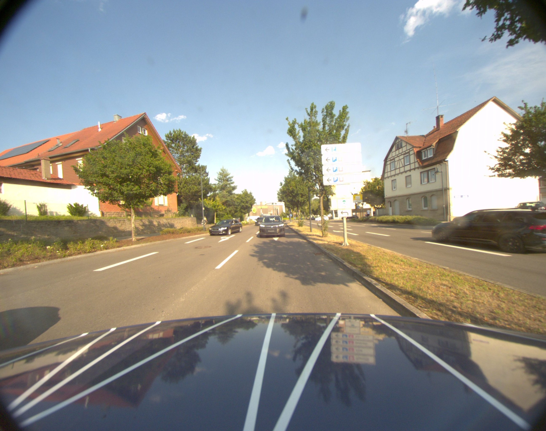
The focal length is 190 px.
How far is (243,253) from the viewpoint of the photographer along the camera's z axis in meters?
8.86

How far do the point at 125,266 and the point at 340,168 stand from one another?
9.27 meters

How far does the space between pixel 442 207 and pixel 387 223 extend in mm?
5697

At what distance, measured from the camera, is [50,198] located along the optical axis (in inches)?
631

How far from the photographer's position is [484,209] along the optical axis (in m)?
19.7

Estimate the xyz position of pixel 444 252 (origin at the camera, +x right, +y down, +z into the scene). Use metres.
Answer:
(6.46, 1.33, 7.27)

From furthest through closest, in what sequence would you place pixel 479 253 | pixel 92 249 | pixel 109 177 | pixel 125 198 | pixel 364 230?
1. pixel 364 230
2. pixel 125 198
3. pixel 109 177
4. pixel 92 249
5. pixel 479 253

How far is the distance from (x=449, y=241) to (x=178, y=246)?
13936 millimetres

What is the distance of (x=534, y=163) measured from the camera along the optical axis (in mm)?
11135

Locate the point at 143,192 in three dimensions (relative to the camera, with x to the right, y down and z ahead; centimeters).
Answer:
(-861, -165, 1266)

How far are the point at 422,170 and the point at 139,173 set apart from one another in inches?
1121

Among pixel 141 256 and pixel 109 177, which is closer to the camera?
pixel 141 256

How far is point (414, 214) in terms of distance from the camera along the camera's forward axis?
80.8 ft

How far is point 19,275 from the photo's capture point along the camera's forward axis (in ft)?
20.7

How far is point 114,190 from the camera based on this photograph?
442 inches

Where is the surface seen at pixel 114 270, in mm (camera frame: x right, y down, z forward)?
(-5482, 1813, 6574)

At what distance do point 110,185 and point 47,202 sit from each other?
10.4m

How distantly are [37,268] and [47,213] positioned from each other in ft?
42.9

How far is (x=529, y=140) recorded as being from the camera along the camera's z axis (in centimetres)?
1054

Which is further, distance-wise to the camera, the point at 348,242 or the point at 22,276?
the point at 348,242

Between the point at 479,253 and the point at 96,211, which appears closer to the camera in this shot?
the point at 479,253

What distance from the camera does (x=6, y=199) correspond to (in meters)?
13.8

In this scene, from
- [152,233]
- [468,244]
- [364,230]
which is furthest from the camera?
[152,233]
